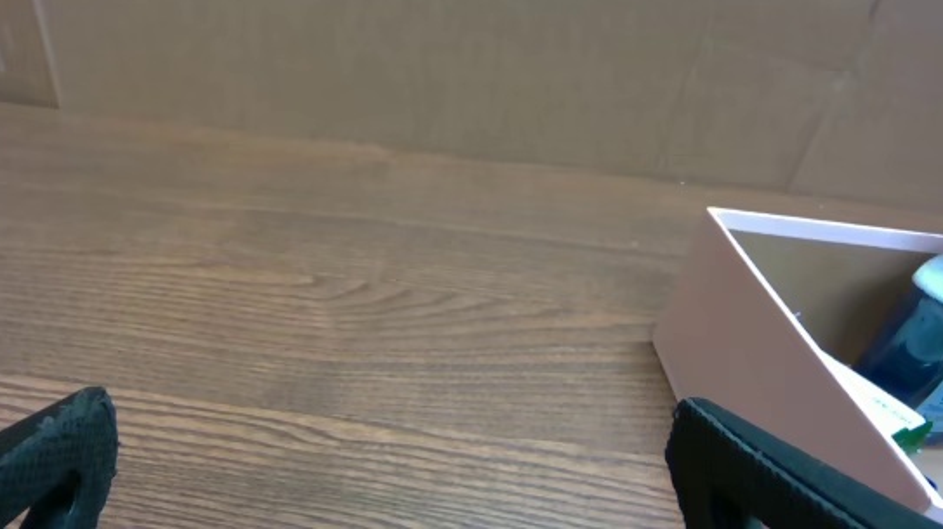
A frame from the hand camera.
Q: the box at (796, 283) less than 17 centimeters from the end effector fingertips
A. Yes
B. No
A: B
